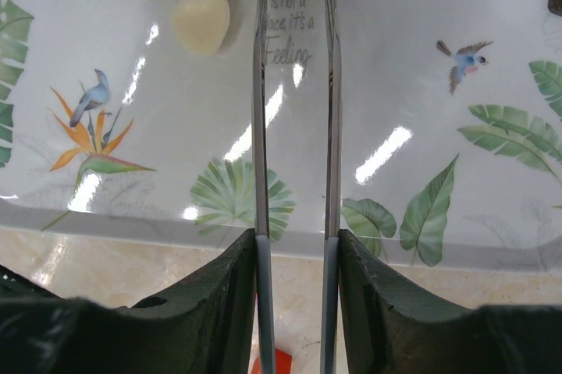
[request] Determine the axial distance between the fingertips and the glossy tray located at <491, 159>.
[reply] I'd say 7 cm.
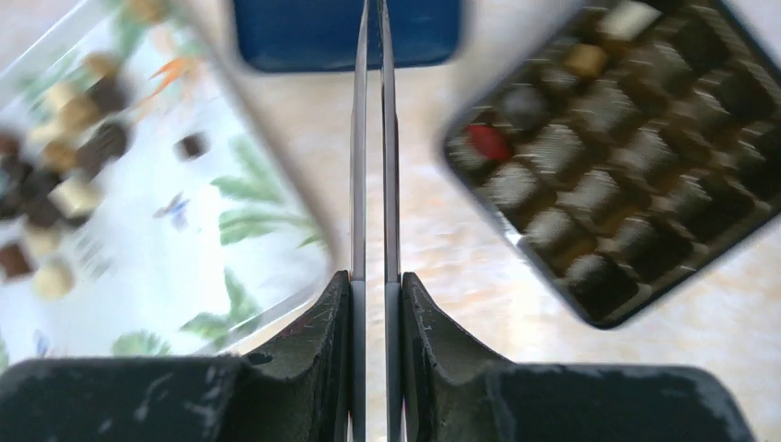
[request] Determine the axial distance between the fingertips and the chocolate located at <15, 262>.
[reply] I'd say 14 cm.
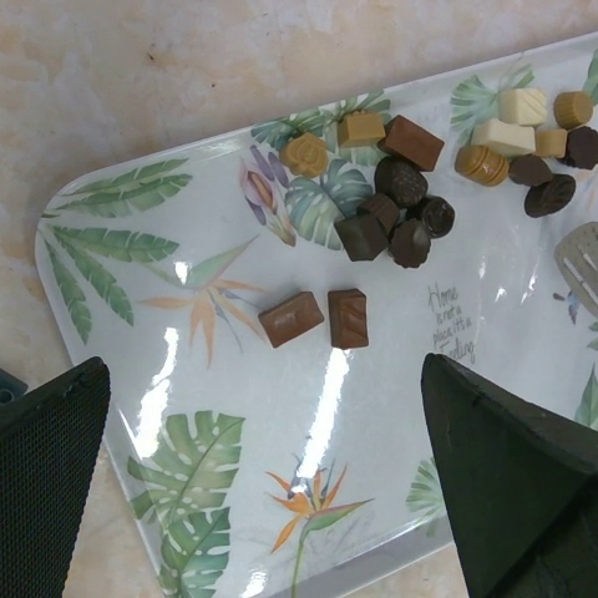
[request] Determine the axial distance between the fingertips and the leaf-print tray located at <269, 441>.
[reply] I'd say 7 cm.
